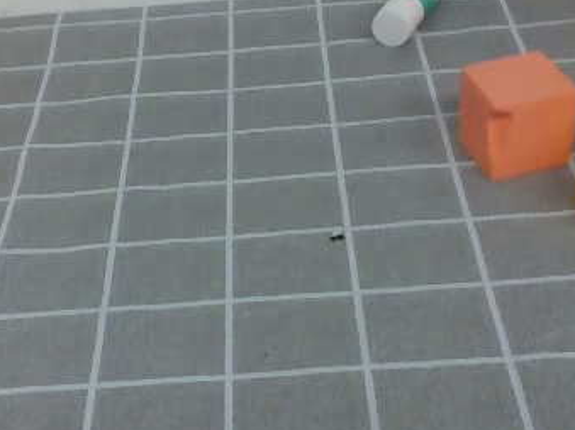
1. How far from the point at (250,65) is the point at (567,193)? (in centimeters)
20.1 cm or so.
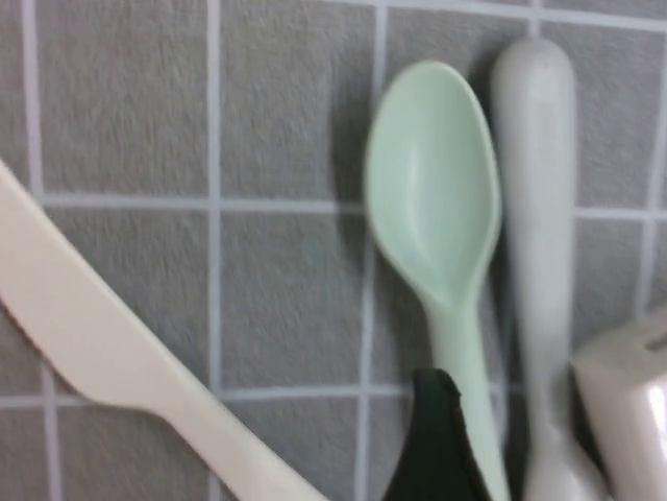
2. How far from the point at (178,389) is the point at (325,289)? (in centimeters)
4.7 cm or so.
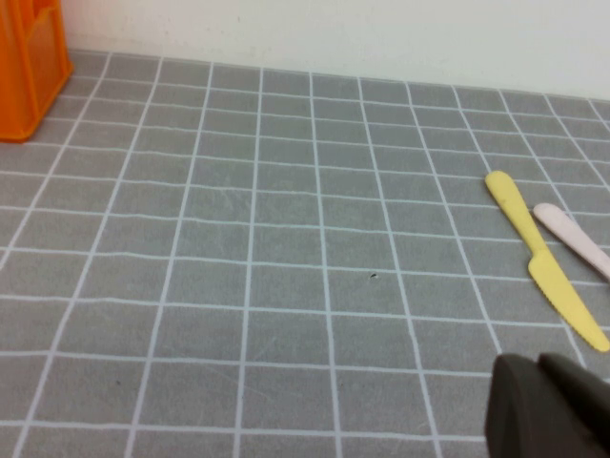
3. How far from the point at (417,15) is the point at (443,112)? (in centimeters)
9.1 cm or so.
